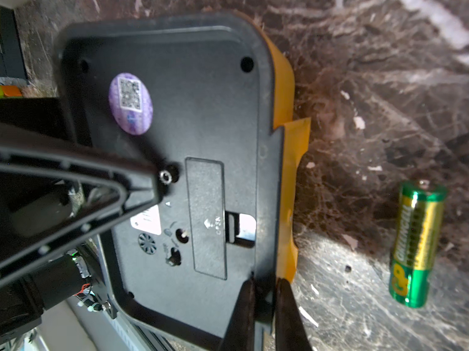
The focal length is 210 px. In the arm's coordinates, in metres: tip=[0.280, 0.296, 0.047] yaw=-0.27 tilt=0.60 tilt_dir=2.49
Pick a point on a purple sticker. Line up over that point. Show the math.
Purple sticker: pixel (130, 103)
Spot straight below the gripper: (263, 289)
Offset right in the picture ≈ -0.068 m
Offset up in the picture ≈ 0.076 m
Picture right, in the arm's axes = (cos(yaw), sin(yaw)) = (cos(-0.27), sin(-0.27)) = (0.964, -0.267)
Picture up, in the arm's axes = (-sin(yaw), cos(yaw)) = (0.267, 0.964)
Move = offset right × picture right + offset up × picture up = -0.068 × (0.964, -0.267) + 0.076 × (0.267, 0.964) = (-0.045, 0.091) m
New position = tip + move = (0.280, 0.296) + (-0.045, 0.091) = (0.235, 0.387) m
Distance to move = √((-0.045)² + 0.091²) = 0.102 m
Lined up to begin with (within 0.02 m)? 0.102 ≥ 0.02, so no
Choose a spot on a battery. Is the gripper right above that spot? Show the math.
Battery: pixel (416, 245)
Spot straight below the gripper: (263, 289)
Offset right in the picture ≈ 0.054 m
Offset up in the picture ≈ 0.027 m
Picture right, in the arm's axes = (cos(yaw), sin(yaw)) = (cos(-0.27), sin(-0.27)) = (0.964, -0.267)
Picture up, in the arm's axes = (-sin(yaw), cos(yaw)) = (0.267, 0.964)
Move = offset right × picture right + offset up × picture up = 0.054 × (0.964, -0.267) + 0.027 × (0.267, 0.964) = (0.059, 0.012) m
New position = tip + move = (0.280, 0.296) + (0.059, 0.012) = (0.339, 0.308) m
Distance to move = √(0.059² + 0.012²) = 0.060 m
Lined up (within 0.02 m)? 0.060 ≥ 0.02, so no
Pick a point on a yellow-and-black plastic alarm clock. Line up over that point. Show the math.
Yellow-and-black plastic alarm clock: pixel (174, 108)
Spot straight below the gripper: (263, 289)
Offset right in the picture ≈ -0.043 m
Offset up in the picture ≈ 0.074 m
Picture right, in the arm's axes = (cos(yaw), sin(yaw)) = (cos(-0.27), sin(-0.27)) = (0.964, -0.267)
Picture up, in the arm's axes = (-sin(yaw), cos(yaw)) = (0.267, 0.964)
Move = offset right × picture right + offset up × picture up = -0.043 × (0.964, -0.267) + 0.074 × (0.267, 0.964) = (-0.022, 0.083) m
New position = tip + move = (0.280, 0.296) + (-0.022, 0.083) = (0.258, 0.379) m
Distance to move = √((-0.022)² + 0.083²) = 0.086 m
Lined up to begin with (within 0.02 m)? 0.086 ≥ 0.02, so no
